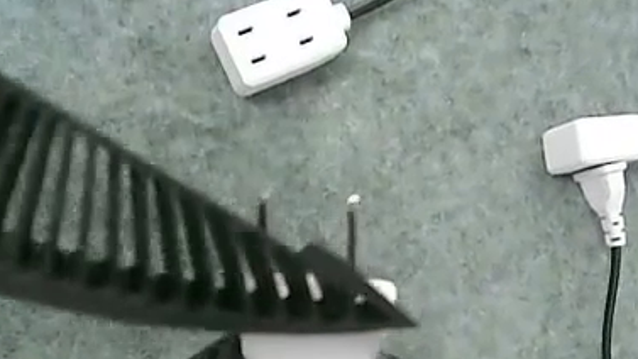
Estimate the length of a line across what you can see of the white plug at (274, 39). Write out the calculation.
Physical size ≈ 5.8 cm
Edges: (220, 62), (346, 9)
Size in the image = √((346 - 220)² + (62 - 9)²) = 137 px
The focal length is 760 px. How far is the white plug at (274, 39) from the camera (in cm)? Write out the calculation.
Distance from the camera = focal length · physical size / size in the image = 760 · 5.8 / 137 = 32.2 cm
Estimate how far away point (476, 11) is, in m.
0.355
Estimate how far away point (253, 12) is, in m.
0.299
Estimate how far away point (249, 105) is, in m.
0.315
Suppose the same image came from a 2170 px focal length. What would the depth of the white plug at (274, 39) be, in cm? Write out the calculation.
Distance from the camera = focal length · physical size / size in the image = 2170 · 5.8 / 137 = 91.9 cm
